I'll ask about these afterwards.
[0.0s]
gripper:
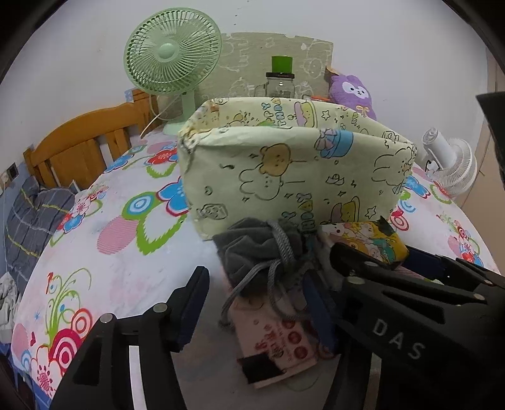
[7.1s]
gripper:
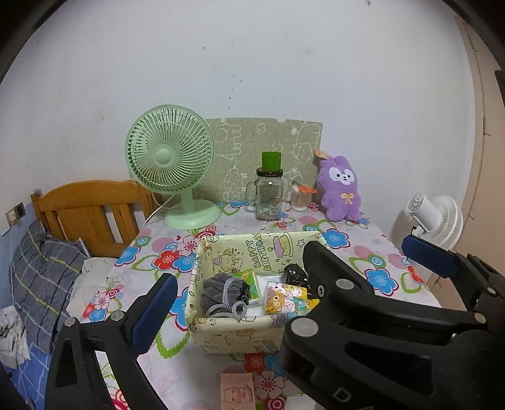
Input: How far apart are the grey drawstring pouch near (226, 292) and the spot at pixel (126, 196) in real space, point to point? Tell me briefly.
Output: approx 60.5 cm
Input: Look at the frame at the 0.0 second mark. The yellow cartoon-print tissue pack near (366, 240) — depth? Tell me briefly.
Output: 13.0 cm, roughly.
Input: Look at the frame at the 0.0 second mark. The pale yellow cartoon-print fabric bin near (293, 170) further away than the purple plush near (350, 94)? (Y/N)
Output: N
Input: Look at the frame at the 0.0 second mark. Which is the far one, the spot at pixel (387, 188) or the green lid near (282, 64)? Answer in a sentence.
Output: The green lid near (282, 64) is further away.
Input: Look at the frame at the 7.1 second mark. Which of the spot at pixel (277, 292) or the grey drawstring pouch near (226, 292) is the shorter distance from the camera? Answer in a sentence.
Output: The grey drawstring pouch near (226, 292) is nearer the lens.
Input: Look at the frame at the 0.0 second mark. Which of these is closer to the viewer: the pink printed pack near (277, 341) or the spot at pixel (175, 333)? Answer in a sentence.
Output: The spot at pixel (175, 333) sits closer.
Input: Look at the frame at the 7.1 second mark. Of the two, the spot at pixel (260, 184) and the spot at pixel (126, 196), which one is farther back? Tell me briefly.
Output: Looks like the spot at pixel (126, 196).
